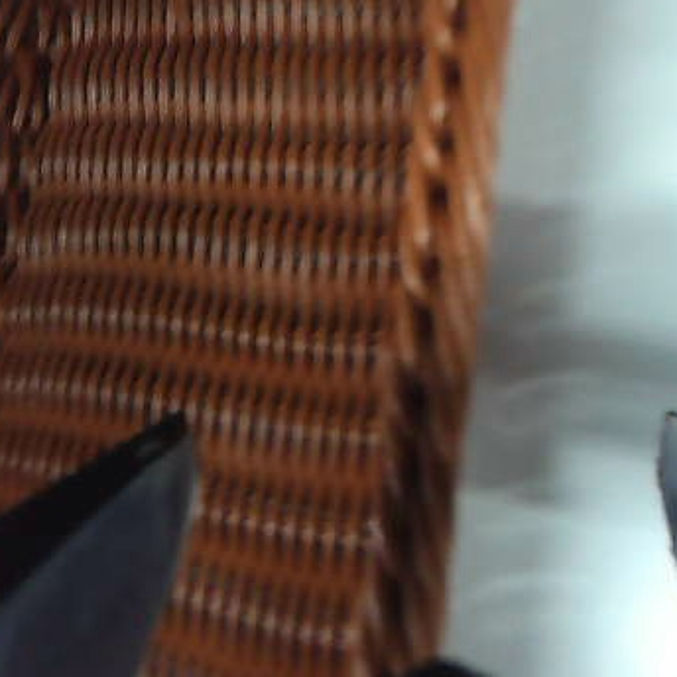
(1) how far to strafe and how far to raise or lower to aim at the wicker
[inches]
Solution: 3.1 in to the left, 1.4 in up
(2) find the forward offset of the wicker from the fingertips along the gripper's axis
[inches]
Solution: 5.3 in
